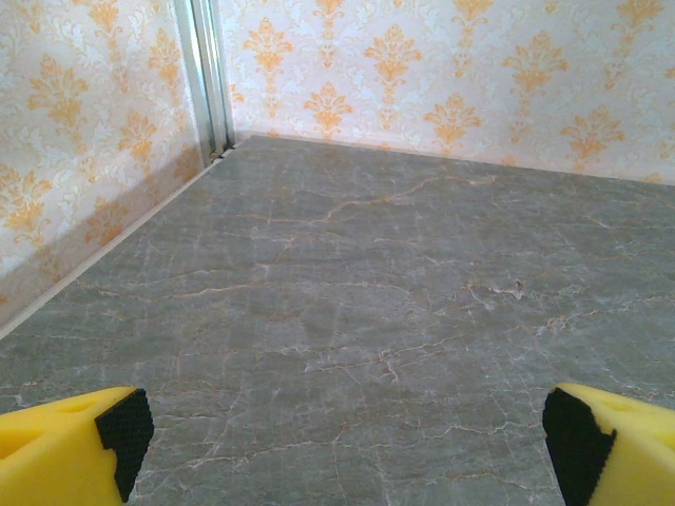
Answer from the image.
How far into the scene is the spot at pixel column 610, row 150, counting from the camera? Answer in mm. about 427 millimetres
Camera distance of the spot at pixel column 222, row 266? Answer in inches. about 12 inches
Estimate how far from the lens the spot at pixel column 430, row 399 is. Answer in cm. about 21 centimetres
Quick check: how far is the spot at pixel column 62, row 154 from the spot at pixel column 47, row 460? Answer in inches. about 14 inches
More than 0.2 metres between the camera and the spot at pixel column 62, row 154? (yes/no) yes
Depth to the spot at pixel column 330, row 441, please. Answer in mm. about 196 millimetres
